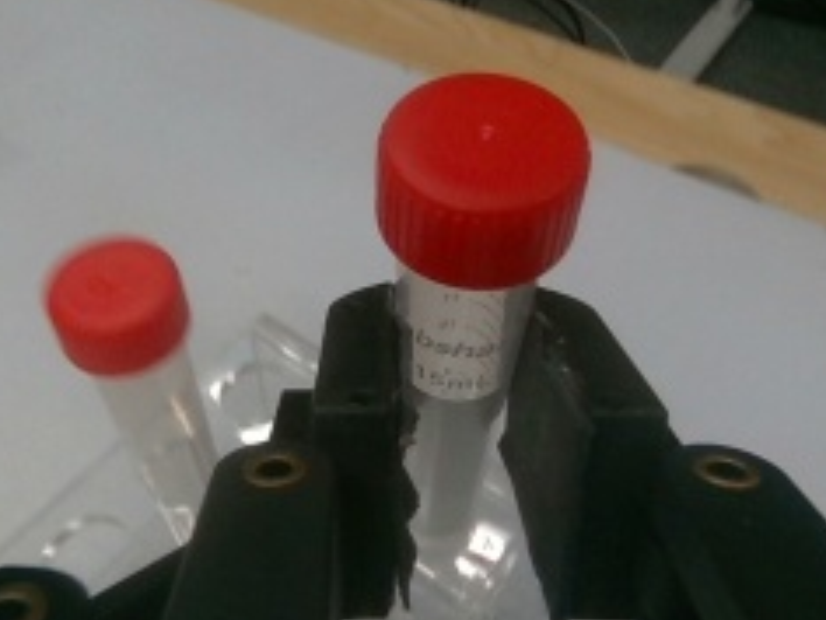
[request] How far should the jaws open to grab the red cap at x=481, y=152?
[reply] 1.6 cm
